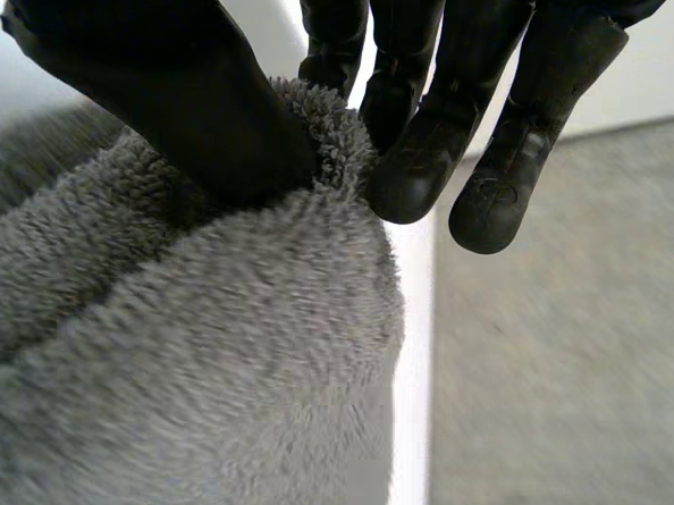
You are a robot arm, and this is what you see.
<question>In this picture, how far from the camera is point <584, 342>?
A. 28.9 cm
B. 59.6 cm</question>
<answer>B.</answer>
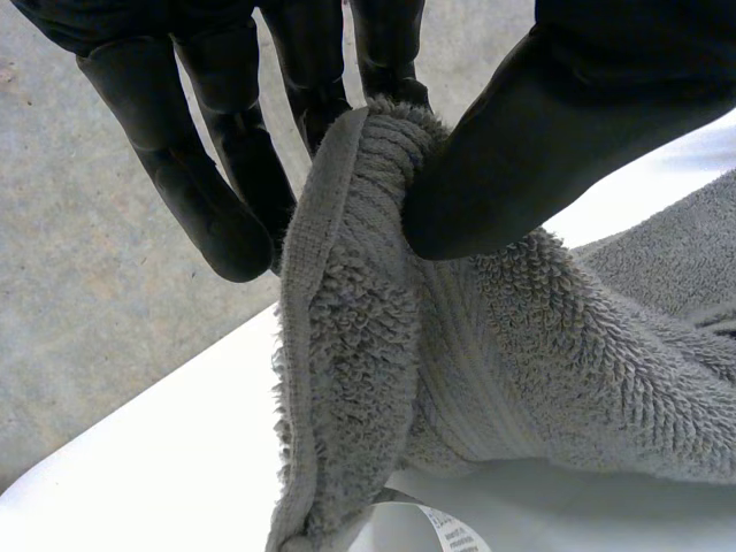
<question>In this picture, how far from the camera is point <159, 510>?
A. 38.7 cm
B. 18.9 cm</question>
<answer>A.</answer>
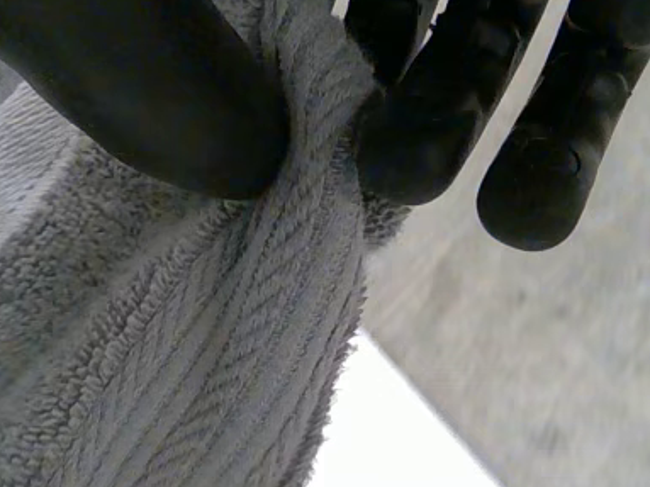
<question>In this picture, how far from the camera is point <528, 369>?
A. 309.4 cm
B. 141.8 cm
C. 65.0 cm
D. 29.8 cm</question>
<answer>C.</answer>
